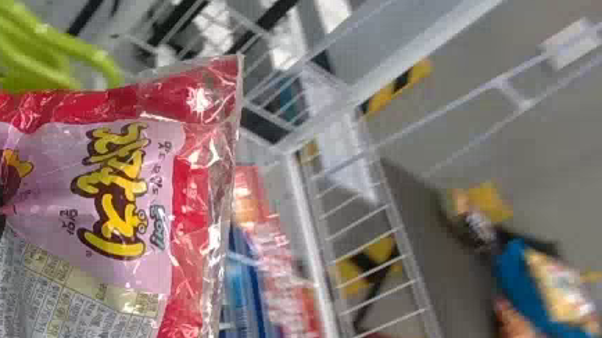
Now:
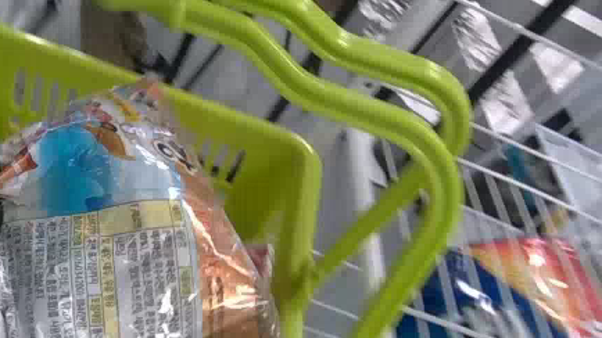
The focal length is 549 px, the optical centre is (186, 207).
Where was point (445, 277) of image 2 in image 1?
hidden
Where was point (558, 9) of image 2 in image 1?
out of view
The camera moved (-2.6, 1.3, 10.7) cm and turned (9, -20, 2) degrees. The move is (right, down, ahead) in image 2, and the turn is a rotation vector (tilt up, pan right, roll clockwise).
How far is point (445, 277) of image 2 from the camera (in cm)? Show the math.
Match in image 1: hidden, so can't triangulate
Depth by eye ~ 41.9 cm
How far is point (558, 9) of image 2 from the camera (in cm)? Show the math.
Match in image 1: out of view, so can't triangulate
Depth by eye ~ 166.5 cm
